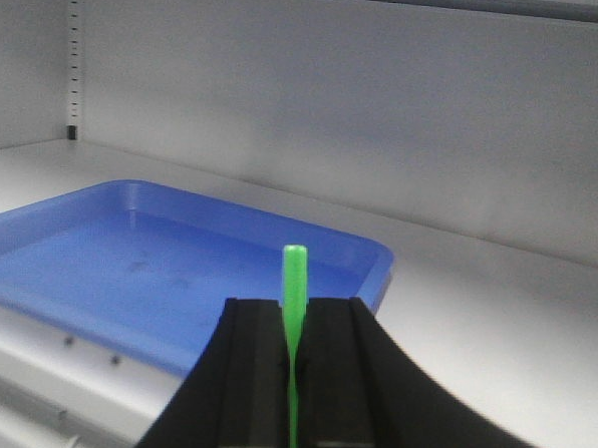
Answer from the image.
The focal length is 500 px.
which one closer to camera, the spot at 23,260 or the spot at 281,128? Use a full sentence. Of the spot at 23,260 and the spot at 281,128, the one in front from the camera's view is the spot at 23,260.
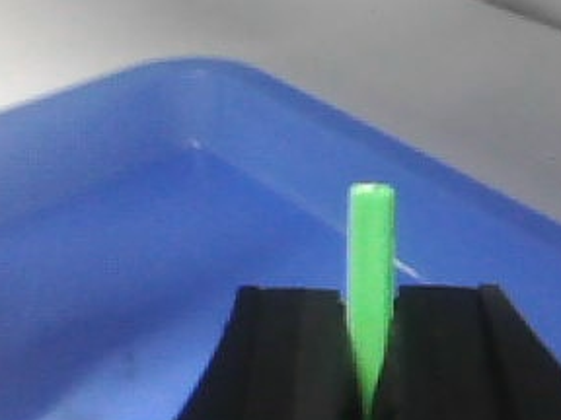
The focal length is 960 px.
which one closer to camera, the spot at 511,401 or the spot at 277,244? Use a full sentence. Of the spot at 511,401 and the spot at 277,244, the one in front from the camera's view is the spot at 511,401.
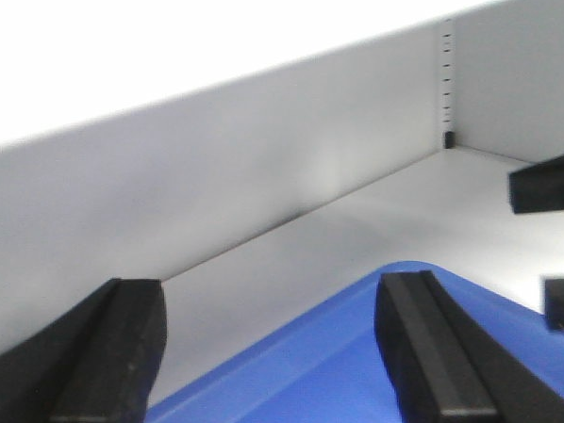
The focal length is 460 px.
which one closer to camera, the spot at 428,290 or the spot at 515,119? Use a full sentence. Of the spot at 428,290 and the spot at 515,119, the one in front from the camera's view is the spot at 428,290.
